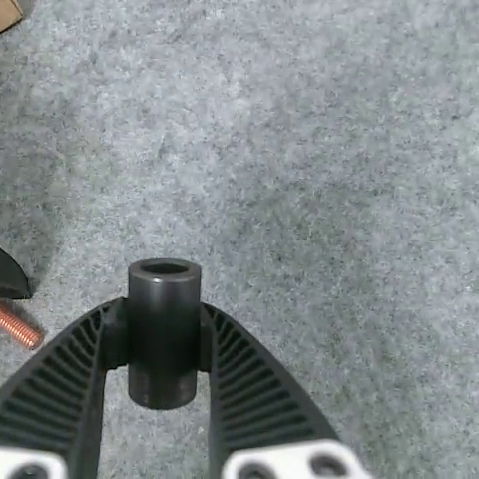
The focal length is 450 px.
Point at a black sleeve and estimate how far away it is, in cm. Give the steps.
Pixel: (165, 334)
Endpoints: (162, 408), (165, 259)
Span in pixels = sqrt((165 - 162)^2 + (408 - 259)^2) = 149 px
Real span: about 4.1 cm
Depth = focal length * real span / span in pixels = 450 * 4.1 / 149 = 12.4 cm
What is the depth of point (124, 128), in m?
0.245
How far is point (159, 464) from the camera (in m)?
0.206
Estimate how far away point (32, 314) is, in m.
0.229
